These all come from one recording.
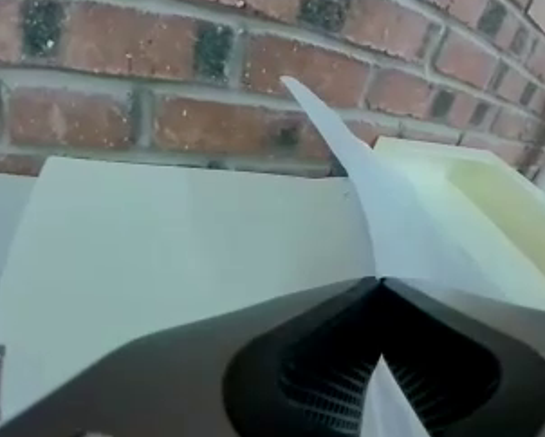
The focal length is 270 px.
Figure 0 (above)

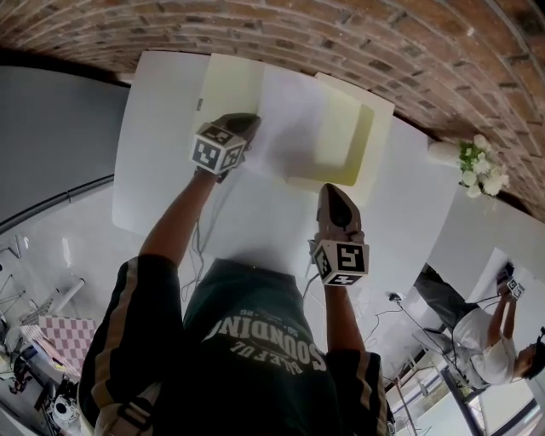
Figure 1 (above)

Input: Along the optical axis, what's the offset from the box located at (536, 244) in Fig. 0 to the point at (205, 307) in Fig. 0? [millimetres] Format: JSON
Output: {"answer_mm": -57}
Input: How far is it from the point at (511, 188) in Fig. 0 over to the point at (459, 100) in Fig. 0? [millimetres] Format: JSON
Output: {"answer_mm": 143}
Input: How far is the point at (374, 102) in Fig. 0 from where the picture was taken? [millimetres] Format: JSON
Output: {"answer_mm": 232}
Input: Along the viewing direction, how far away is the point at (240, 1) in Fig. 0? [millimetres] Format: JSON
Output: {"answer_mm": 156}
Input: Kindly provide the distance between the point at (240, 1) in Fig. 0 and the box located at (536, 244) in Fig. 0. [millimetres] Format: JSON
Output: {"answer_mm": 400}
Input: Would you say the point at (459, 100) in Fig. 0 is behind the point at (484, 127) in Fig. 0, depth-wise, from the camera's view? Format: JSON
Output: {"answer": false}
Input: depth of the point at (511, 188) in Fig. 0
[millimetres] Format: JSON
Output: {"answer_mm": 260}
